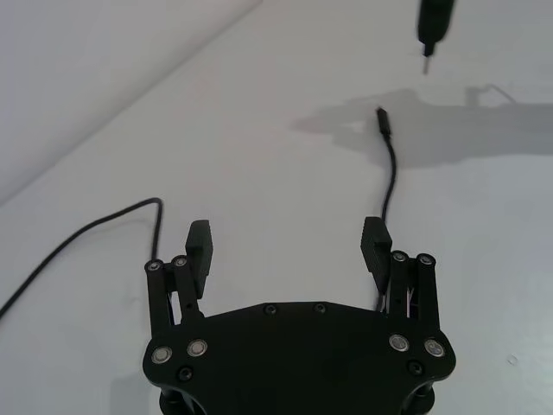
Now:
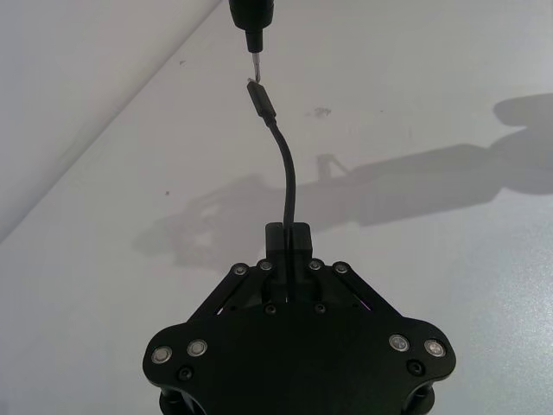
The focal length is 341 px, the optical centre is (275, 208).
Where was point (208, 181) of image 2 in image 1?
[308, 99]
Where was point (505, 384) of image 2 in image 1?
[546, 294]
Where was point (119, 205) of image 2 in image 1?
[226, 107]
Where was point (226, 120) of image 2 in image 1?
[333, 51]
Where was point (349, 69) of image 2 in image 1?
[466, 18]
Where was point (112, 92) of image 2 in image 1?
[229, 13]
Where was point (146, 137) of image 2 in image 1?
[255, 55]
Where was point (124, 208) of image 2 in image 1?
[230, 110]
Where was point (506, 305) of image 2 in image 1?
out of view
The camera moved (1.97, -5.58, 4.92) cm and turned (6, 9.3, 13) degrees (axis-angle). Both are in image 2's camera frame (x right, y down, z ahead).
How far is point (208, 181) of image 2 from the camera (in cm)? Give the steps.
In image 1: (308, 99)
Lens distortion: small
Corrected for the turn = (308, 99) rotated by (-6, -9.3, -13) degrees = (232, 138)
Shift in y = 138 - 181 = -43 px
Pixels from centre = 138 - 208 = -70 px
Depth = (focal length · move down - pixels from centre · move ahead) / shift = (341 · (-5.58) - (-70) · 4.92) / (-43) = (-1902.78 - (-344.4)) / (-43) = -1558.38 / (-43) = 36.2 cm
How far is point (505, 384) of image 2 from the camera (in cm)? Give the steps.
In image 1: (546, 294)
Lens distortion: small
Corrected for the turn = (546, 294) rotated by (-6, -9.3, -13) degrees = (485, 269)
Shift in y = 269 - 384 = -115 px
Pixels from centre = 269 - 208 = 61 px
Depth = (focal length · move down - pixels from centre · move ahead) / shift = (341 · (-5.58) - 61 · 4.92) / (-115) = (-1902.78 - 300.12) / (-115) = -2202.9 / (-115) = 19.2 cm
